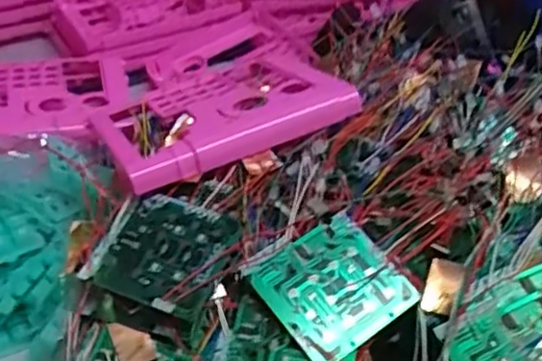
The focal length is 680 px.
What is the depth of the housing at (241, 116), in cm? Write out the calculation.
Endpoints: (116, 166), (345, 82)
Physical size: about 16.4 cm
Size in the image = sqrt((345 - 116)^2 + (166 - 82)^2) = 244 px
Distance = focal length * physical size / size in the image = 680 * 16.4 / 244 = 45.7 cm
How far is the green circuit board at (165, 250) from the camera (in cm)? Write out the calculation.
Endpoints: (122, 220), (230, 261)
Physical size: about 6.7 cm
Size in the image = sqrt((230 - 122)^2 + (261 - 220)^2) = 116 px
Distance = focal length * physical size / size in the image = 680 * 6.7 / 116 = 39.3 cm
